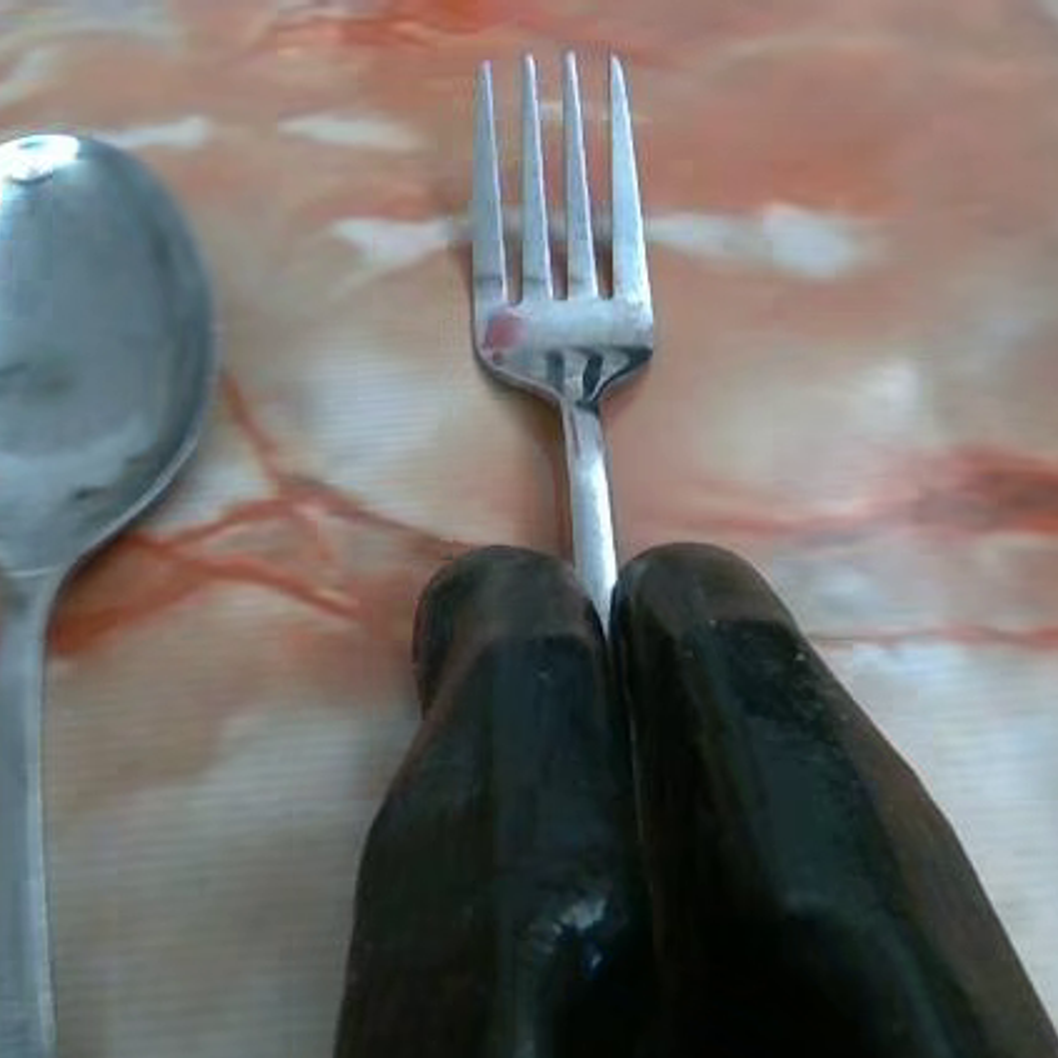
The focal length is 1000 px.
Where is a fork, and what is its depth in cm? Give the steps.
Pixel: (579, 343)
Edges: (473, 341), (653, 337)
Apparent size = √((653 − 473)² + (341 − 337)²) = 180 px
Real size ≈ 2.3 cm
Depth = focal length × real size ÷ apparent size = 1000 × 2.3 ÷ 180 = 12.8 cm
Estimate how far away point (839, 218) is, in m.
0.14
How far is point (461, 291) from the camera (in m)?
0.14
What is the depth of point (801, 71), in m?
0.17
